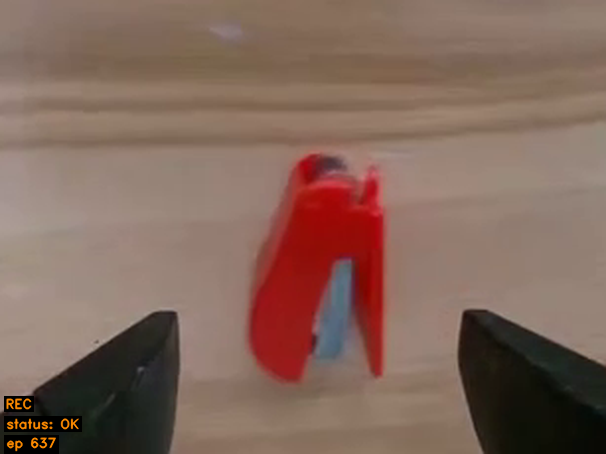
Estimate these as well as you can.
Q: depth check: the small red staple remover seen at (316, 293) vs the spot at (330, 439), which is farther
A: spot at (330, 439)
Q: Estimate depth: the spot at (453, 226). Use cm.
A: 12.5
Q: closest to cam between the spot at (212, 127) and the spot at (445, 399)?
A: spot at (212, 127)
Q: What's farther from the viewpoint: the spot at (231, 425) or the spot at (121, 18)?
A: spot at (231, 425)
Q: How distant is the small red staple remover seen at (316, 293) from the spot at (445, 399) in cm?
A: 4.1
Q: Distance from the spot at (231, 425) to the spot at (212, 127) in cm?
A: 6.7
